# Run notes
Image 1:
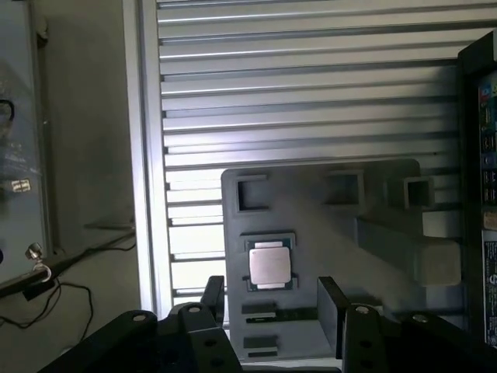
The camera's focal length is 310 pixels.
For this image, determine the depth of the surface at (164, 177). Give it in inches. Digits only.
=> 13.3
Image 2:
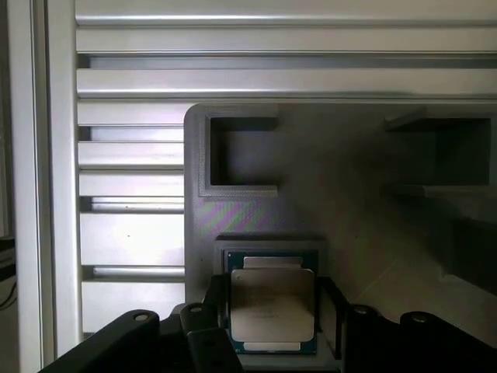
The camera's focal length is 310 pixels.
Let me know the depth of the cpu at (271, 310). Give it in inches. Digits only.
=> 5.9
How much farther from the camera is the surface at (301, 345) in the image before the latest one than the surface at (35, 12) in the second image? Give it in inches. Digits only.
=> 6.4
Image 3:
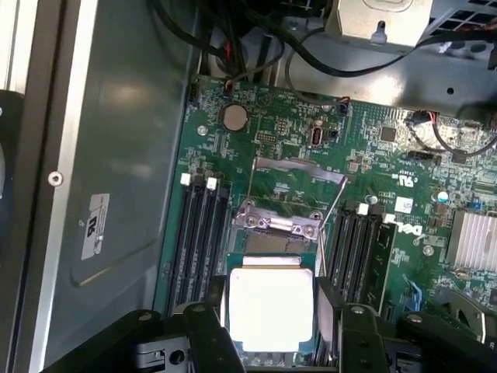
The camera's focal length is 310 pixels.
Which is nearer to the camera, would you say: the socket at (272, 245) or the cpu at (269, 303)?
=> cpu
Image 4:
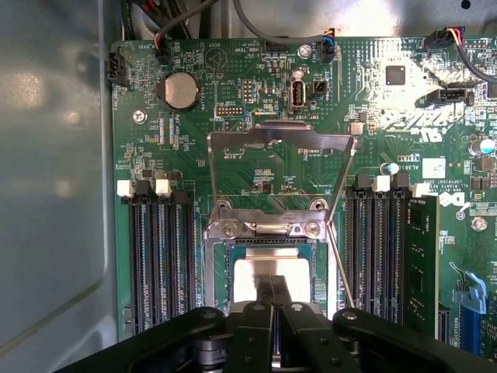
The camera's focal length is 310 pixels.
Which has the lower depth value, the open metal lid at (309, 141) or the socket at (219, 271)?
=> open metal lid
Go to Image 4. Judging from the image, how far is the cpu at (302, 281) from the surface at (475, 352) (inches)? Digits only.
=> 4.1
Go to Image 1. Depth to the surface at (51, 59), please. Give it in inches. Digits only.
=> 45.9
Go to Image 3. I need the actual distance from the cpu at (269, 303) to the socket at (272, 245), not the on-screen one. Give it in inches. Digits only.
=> 4.2
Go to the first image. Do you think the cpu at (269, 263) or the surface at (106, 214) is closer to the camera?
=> cpu at (269, 263)
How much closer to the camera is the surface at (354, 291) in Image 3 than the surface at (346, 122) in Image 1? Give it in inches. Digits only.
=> 3.5
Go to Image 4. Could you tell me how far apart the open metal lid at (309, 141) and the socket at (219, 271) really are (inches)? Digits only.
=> 3.6
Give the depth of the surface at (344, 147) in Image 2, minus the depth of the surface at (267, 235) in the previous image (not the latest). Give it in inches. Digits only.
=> -3.2
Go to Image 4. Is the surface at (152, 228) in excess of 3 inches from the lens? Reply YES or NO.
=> YES
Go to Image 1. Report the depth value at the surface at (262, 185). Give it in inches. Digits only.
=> 12.9
